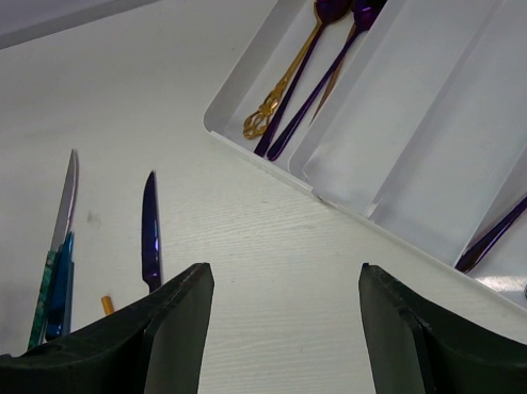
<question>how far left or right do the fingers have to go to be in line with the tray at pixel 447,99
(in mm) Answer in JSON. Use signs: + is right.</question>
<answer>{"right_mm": 145}</answer>
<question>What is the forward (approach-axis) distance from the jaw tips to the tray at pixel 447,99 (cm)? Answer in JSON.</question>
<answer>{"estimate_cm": 24.1}</answer>
